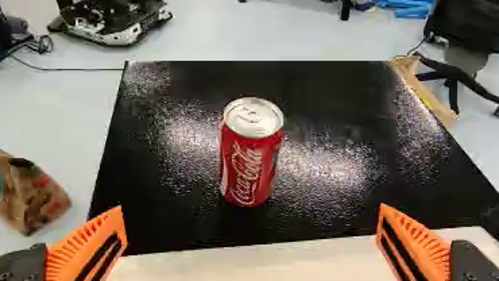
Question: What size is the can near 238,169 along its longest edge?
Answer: 11.1 cm

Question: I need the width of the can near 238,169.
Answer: 5.6 cm

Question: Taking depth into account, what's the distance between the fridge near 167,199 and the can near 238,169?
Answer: 9.3 cm

